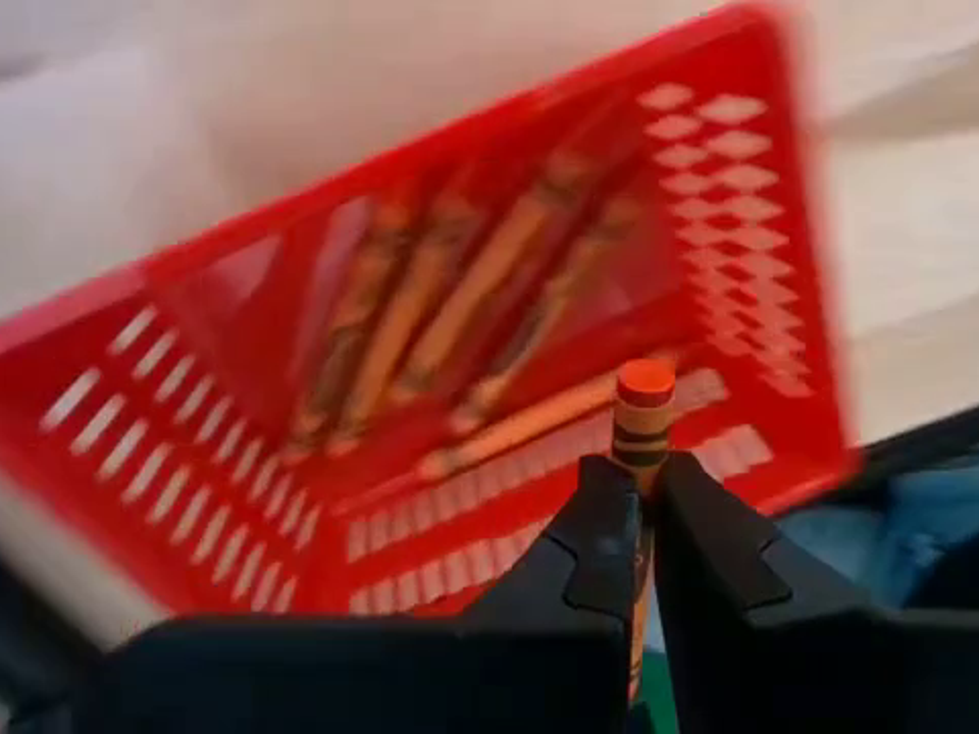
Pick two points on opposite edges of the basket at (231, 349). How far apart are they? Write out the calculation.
True size ≈ 15.5 cm
Opposite edges: (85, 538), (815, 231)
Size in pixels = √((815 - 85)² + (538 - 231)²) = 792 px
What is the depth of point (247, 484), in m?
0.173
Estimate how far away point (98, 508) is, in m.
0.130
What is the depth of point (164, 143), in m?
0.144
